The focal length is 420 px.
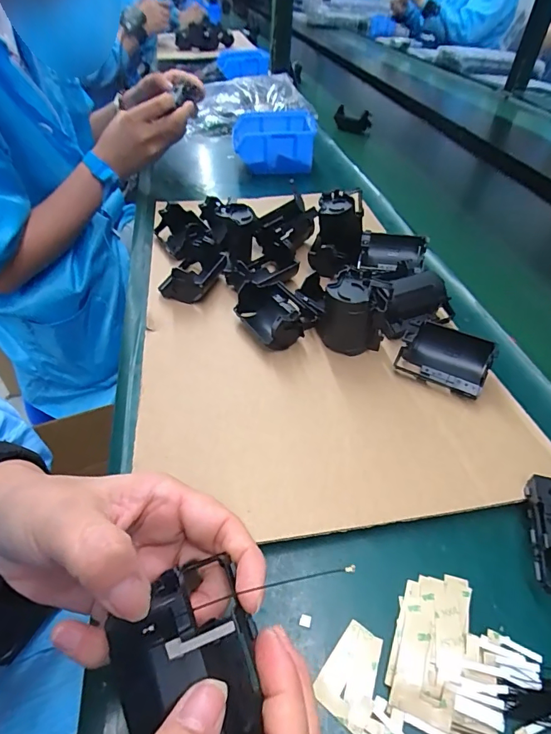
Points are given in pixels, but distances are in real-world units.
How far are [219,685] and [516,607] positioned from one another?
183 millimetres

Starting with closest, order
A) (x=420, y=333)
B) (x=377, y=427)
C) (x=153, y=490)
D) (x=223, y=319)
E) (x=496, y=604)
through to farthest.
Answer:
(x=153, y=490) → (x=496, y=604) → (x=377, y=427) → (x=420, y=333) → (x=223, y=319)

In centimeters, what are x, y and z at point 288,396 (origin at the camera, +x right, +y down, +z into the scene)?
(1.1, 2.4, 34.8)

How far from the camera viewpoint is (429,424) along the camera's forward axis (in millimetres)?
326

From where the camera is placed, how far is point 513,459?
29.2cm

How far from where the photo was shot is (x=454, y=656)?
213 millimetres

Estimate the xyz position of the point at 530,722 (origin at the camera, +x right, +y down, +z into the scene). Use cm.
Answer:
(12.3, 17.2, 20.2)

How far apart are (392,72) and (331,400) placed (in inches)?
67.78

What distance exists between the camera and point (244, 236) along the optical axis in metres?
0.506

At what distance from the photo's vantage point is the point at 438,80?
1487 millimetres

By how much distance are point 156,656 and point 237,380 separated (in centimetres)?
23.3

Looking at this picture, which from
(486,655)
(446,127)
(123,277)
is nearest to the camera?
(486,655)

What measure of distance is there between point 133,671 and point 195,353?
0.268 m

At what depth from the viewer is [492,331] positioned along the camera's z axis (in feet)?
1.299

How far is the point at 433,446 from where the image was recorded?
1.015 feet

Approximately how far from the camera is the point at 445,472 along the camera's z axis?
290mm

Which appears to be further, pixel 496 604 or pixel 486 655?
pixel 496 604

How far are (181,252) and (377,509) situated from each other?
13.82 inches

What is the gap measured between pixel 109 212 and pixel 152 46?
113.8 cm

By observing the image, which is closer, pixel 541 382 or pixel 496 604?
pixel 496 604

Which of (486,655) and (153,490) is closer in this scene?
(153,490)

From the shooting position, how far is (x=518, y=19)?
4.882ft

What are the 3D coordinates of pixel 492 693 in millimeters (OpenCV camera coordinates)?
(106, 160, 205)
